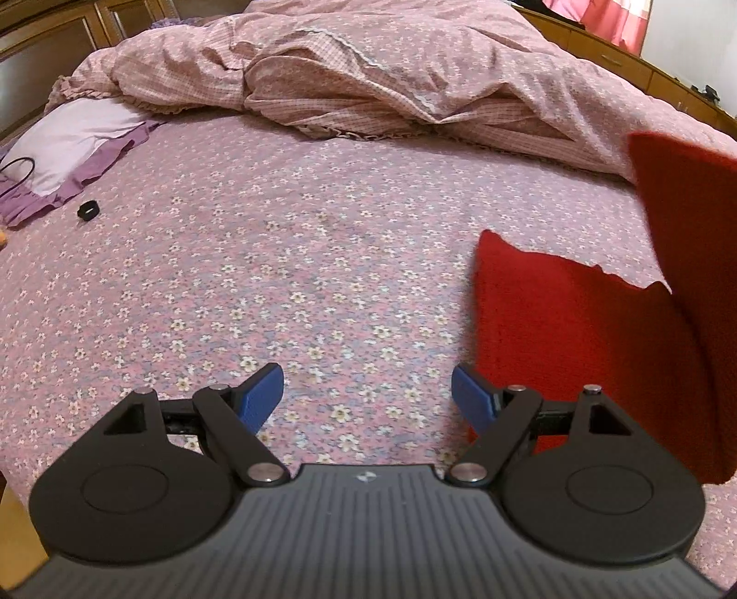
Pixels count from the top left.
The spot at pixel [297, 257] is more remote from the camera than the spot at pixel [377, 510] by 10 inches.
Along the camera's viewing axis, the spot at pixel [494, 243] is 12 inches out.
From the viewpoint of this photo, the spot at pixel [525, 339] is 9 inches away.
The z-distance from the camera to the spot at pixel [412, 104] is 17 inches.
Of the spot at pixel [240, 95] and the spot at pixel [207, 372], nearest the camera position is the spot at pixel [207, 372].
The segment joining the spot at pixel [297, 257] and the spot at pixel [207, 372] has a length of 5 inches.
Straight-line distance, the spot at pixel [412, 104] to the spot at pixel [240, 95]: 12 inches.
